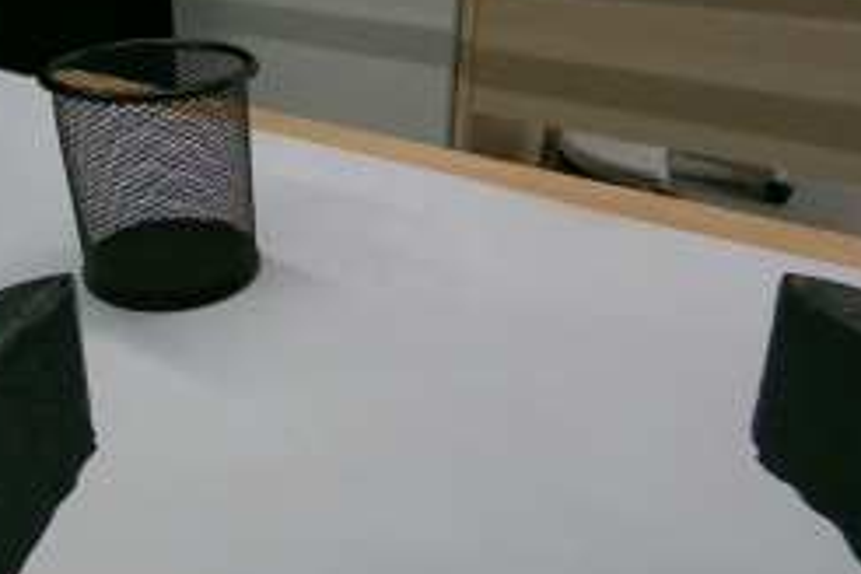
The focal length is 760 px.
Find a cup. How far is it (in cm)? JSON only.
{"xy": [159, 173], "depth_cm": 29.9}
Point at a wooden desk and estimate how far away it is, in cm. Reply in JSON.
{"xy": [771, 33], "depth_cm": 123.7}
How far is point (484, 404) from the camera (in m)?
0.28
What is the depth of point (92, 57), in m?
0.34
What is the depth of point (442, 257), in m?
0.38
